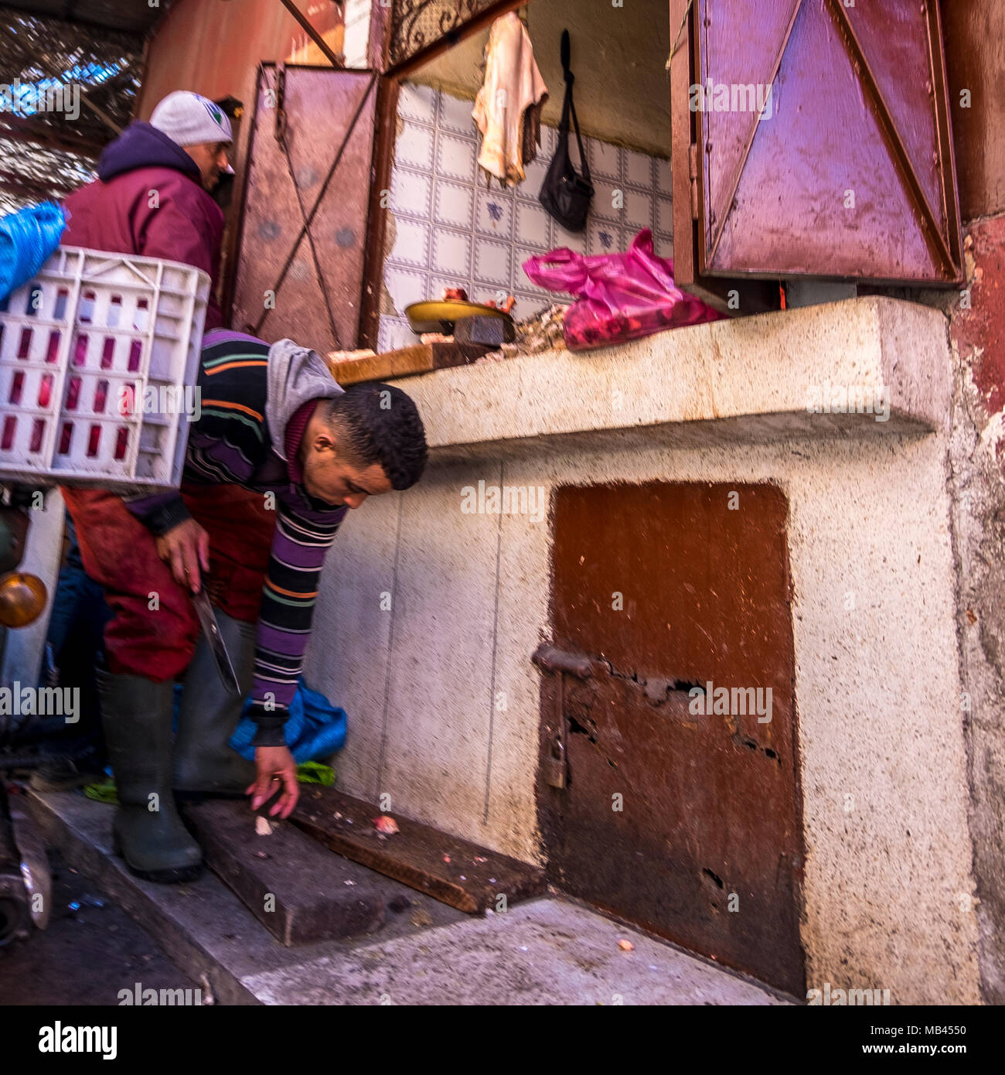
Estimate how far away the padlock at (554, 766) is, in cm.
288.3
